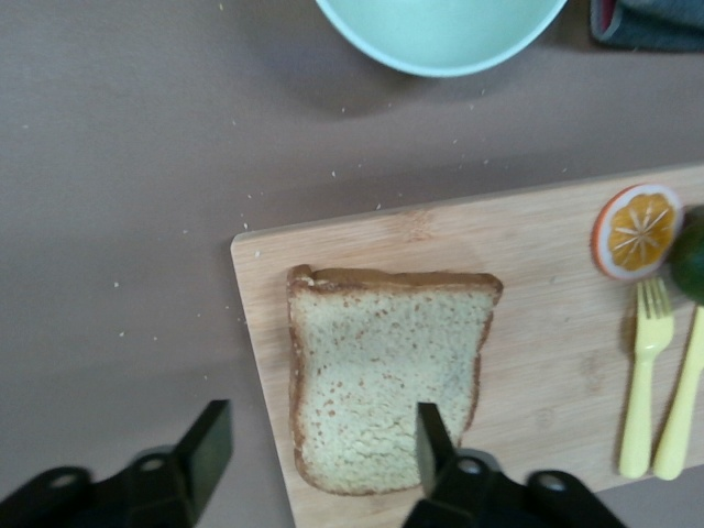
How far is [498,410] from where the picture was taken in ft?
0.918

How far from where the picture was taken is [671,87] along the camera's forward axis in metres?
0.244

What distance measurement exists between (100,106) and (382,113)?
0.448 ft

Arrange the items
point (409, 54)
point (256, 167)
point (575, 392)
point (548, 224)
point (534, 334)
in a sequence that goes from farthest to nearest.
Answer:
point (575, 392) → point (534, 334) → point (548, 224) → point (256, 167) → point (409, 54)

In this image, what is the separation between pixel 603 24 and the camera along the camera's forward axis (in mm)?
214

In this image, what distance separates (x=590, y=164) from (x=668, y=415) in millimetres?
198

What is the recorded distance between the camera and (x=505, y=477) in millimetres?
113

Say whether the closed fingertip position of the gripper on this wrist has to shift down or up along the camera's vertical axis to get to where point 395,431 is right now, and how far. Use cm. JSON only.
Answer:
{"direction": "down", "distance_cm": 3.9}

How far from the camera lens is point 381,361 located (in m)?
0.236

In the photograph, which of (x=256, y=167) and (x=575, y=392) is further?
(x=575, y=392)

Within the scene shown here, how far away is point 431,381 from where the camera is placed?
0.802 ft

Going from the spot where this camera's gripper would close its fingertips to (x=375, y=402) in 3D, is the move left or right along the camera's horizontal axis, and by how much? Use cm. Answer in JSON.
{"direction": "right", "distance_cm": 2.3}

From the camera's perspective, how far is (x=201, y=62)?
0.659 ft

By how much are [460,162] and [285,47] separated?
0.357 feet

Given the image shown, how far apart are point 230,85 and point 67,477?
0.174m

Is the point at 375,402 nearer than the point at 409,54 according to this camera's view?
No

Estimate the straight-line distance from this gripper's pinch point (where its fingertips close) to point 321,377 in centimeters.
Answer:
6.9

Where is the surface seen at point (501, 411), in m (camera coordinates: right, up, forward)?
(0.097, -0.097, 0.281)

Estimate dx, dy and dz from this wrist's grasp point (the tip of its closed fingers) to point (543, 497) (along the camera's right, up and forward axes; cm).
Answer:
(5.5, 0.6, -6.6)

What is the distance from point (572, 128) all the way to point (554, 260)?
76 millimetres

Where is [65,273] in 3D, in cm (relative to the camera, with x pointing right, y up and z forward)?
(-15.1, -0.4, 22.0)

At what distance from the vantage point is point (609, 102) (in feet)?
0.791

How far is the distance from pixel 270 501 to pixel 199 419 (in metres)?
0.188

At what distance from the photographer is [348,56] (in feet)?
0.689

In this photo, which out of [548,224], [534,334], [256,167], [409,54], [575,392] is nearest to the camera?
[409,54]

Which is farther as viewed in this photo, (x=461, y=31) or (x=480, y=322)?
(x=480, y=322)

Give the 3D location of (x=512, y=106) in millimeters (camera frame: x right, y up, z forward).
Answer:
(86, 88, 232)
